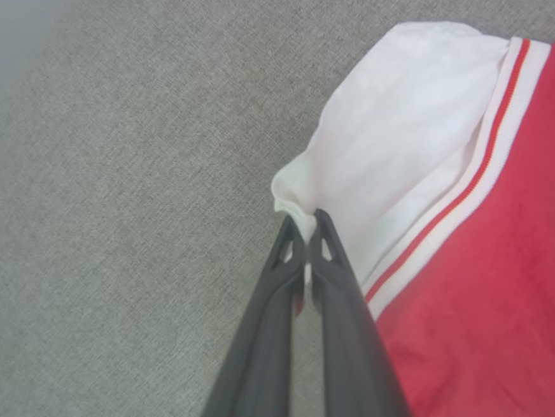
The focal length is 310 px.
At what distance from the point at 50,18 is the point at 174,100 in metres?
0.105

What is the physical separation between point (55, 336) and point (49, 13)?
0.624 feet

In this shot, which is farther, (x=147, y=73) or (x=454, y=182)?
(x=147, y=73)

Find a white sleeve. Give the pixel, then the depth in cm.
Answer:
(389, 124), 14.9 cm

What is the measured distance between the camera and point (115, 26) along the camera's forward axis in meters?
0.184

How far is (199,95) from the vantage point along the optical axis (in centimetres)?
16.8

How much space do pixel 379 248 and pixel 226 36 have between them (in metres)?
0.136

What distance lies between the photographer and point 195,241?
169mm

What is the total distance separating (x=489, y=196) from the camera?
14.4 cm

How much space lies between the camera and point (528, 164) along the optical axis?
0.464ft

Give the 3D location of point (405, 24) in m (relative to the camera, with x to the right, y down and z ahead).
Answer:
(0.062, -0.090, 0.141)

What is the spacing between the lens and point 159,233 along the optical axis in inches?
6.83

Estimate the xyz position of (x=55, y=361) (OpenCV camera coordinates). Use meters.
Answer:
(-0.123, 0.085, 0.190)

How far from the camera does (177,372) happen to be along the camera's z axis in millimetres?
173

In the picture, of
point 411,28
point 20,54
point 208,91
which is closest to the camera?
point 411,28

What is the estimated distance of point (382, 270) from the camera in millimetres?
152

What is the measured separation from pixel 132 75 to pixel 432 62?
6.28 inches

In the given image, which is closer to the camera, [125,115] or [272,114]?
[272,114]
